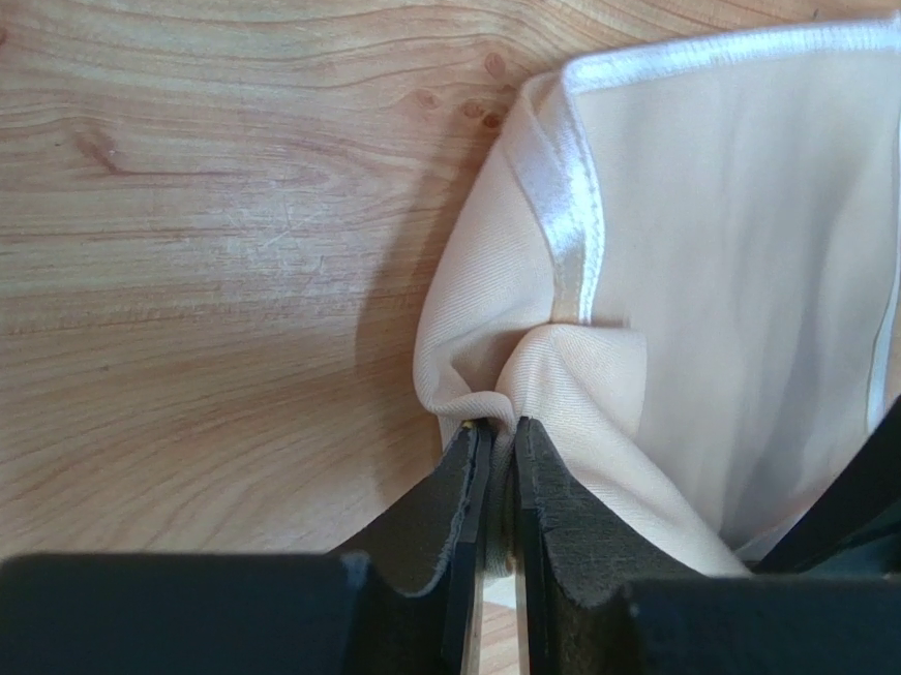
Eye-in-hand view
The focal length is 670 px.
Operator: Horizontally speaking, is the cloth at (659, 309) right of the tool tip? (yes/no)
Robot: yes
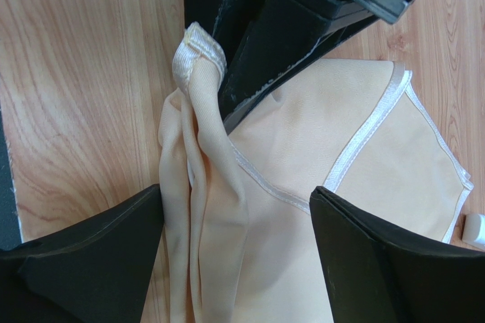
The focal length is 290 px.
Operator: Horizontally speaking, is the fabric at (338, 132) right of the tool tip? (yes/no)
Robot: yes
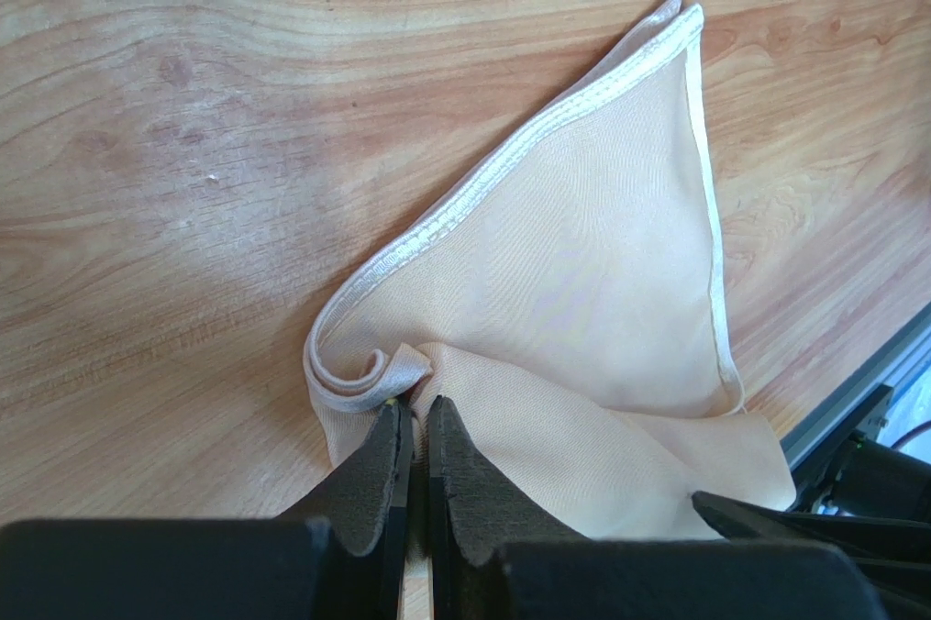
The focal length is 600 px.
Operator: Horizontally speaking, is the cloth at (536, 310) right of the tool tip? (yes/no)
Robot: yes
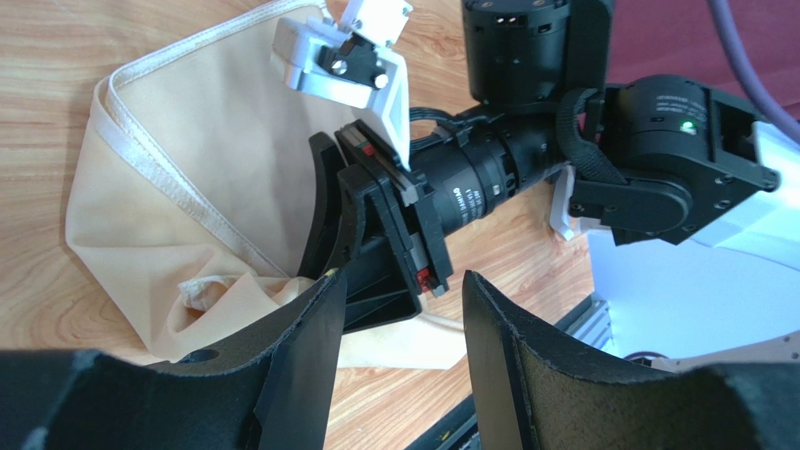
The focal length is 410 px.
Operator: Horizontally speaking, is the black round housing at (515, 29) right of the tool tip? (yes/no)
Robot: yes
